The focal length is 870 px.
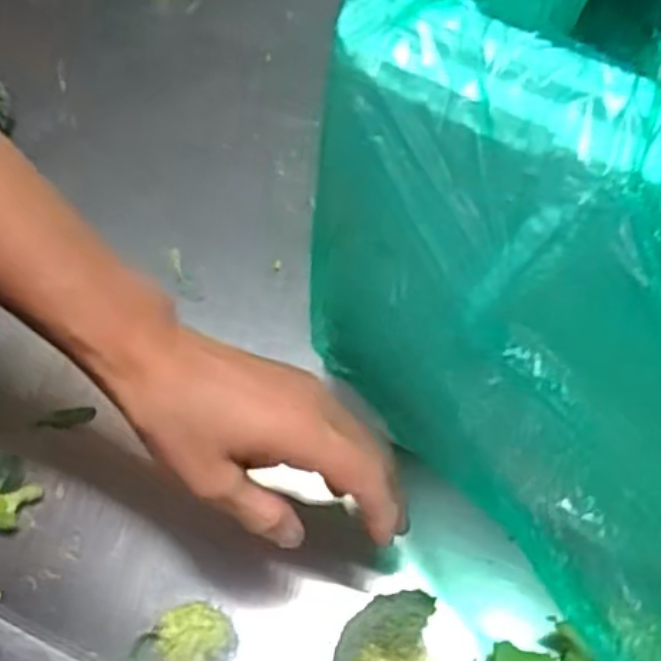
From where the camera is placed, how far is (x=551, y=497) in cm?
33.1

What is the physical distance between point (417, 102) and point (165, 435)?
0.166 m

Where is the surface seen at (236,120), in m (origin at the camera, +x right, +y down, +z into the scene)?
(-0.062, -0.132, 0.614)

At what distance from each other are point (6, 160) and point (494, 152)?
0.199 meters

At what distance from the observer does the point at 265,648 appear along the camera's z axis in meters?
0.456

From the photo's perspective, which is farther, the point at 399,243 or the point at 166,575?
the point at 166,575

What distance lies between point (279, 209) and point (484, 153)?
0.335 metres

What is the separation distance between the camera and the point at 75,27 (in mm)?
667

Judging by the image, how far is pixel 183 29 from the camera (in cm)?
65.7

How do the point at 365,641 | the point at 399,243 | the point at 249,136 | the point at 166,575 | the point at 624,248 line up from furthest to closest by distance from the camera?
the point at 249,136 → the point at 166,575 → the point at 365,641 → the point at 399,243 → the point at 624,248

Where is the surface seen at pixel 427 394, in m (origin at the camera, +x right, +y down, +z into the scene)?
(0.042, 0.029, 0.382)

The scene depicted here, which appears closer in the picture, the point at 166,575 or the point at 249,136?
the point at 166,575

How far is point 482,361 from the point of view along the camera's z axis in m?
0.331

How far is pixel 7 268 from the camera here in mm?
362

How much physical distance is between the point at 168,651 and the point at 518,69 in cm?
31.5

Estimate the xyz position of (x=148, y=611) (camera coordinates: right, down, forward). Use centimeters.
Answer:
(-10.1, 15.6, 46.2)

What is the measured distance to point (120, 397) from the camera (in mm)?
367

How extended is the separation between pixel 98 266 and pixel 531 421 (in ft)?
0.612

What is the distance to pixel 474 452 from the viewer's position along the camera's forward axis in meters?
0.371

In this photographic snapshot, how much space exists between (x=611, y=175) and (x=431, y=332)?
10.1 centimetres

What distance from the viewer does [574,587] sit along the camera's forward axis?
1.095 feet

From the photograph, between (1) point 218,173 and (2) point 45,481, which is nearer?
(2) point 45,481

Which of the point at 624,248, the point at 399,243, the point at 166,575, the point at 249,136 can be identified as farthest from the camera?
the point at 249,136
